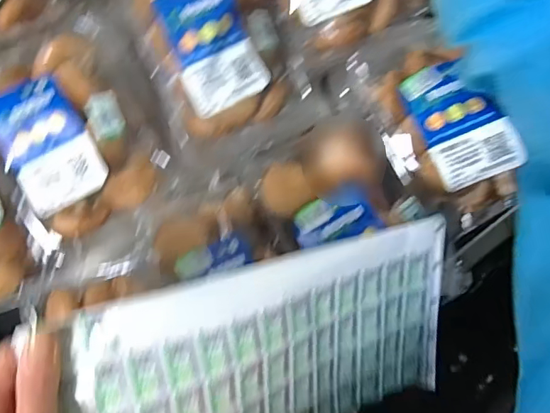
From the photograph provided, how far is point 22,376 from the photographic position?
25.5cm

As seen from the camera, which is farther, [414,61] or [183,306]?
[414,61]

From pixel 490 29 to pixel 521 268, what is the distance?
16.6 cm

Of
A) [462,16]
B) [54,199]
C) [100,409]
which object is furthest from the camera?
[54,199]

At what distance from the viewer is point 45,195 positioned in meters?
0.376

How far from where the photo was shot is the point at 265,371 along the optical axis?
32.2 centimetres

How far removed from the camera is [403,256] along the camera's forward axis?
36.8cm

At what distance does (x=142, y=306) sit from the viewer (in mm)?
283

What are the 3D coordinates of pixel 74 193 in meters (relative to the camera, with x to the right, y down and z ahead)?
(-0.156, -0.010, 0.379)

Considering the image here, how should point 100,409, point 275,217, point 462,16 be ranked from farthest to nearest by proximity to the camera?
point 275,217 > point 462,16 > point 100,409

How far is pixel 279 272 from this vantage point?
1.018 feet

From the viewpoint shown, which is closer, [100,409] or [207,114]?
[100,409]

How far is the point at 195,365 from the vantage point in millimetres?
294

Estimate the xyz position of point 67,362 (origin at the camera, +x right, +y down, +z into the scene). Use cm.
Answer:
(-11.5, 8.7, 27.4)

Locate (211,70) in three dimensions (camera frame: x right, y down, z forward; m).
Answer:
(-0.050, -0.107, 0.386)

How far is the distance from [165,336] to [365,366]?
0.165 metres

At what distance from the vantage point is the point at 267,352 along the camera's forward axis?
31.8 centimetres

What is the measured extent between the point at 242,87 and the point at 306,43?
0.077m

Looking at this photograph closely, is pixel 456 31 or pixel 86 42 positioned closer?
pixel 456 31

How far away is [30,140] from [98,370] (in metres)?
0.197

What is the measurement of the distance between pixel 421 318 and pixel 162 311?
0.672ft

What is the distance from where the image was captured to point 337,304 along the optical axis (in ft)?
1.139

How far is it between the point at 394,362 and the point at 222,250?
0.153 m
